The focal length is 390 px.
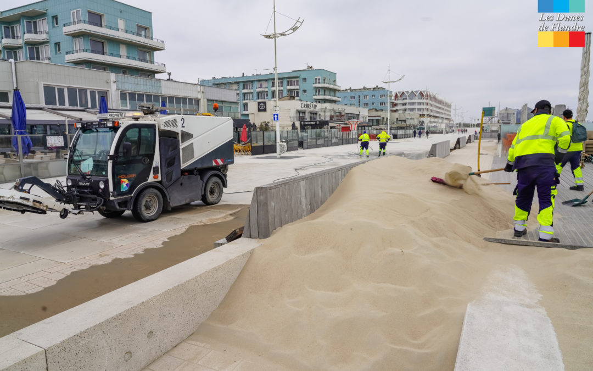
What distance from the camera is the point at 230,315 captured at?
13.1 feet

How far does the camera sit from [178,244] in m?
6.99

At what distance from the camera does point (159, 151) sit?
8.94 m

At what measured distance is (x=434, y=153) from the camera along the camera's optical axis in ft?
64.3

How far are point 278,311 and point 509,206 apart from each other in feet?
19.0

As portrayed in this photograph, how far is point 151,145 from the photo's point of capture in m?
8.77

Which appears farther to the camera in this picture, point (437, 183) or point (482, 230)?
point (437, 183)

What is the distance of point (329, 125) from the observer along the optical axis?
5706 centimetres

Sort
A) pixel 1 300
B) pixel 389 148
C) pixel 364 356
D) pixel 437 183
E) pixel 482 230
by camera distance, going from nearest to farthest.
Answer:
1. pixel 364 356
2. pixel 1 300
3. pixel 482 230
4. pixel 437 183
5. pixel 389 148

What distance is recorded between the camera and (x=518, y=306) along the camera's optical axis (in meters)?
3.43

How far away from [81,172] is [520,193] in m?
8.19

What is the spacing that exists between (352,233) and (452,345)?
1.83 meters

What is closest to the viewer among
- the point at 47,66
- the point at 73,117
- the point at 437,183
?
the point at 437,183

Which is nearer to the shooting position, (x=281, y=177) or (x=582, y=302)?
(x=582, y=302)

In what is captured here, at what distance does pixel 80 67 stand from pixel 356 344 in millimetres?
35734

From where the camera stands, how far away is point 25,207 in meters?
6.77

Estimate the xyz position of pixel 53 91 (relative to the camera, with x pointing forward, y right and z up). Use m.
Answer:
(30.50, -19.06, 7.36)

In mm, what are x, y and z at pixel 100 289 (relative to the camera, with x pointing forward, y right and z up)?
(4996, -2522, -1333)

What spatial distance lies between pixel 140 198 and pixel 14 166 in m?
9.98

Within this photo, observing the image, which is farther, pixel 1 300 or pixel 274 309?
pixel 1 300

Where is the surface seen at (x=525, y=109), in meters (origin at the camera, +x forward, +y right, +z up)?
(24.67, 14.51, 4.81)

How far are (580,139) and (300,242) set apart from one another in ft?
23.5

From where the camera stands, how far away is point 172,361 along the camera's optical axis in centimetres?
339
